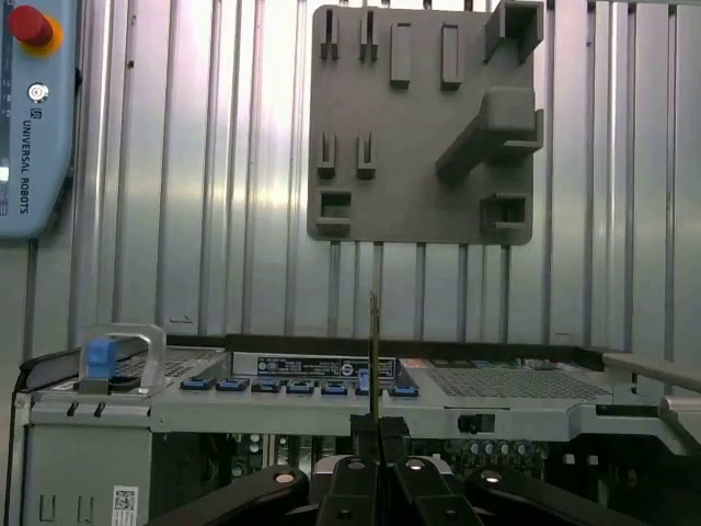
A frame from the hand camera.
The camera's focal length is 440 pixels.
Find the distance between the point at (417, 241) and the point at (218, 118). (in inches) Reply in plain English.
Somewhere around 8.6in.
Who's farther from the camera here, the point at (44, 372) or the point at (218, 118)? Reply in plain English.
The farther one is the point at (218, 118).
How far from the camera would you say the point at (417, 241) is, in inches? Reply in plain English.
Close to 15.7in.
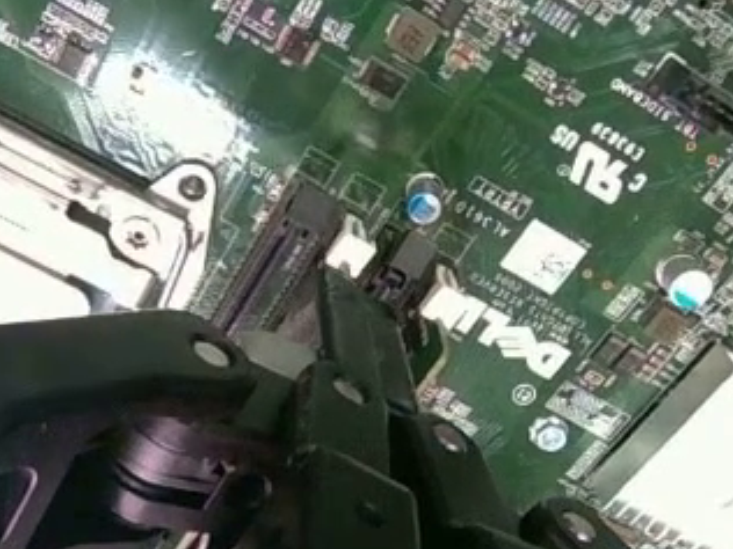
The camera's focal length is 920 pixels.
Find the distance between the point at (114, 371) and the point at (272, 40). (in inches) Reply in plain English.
Somewhere around 3.3in.
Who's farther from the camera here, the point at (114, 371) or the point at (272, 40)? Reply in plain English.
The farther one is the point at (272, 40).
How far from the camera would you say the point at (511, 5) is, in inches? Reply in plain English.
Close to 6.5in.
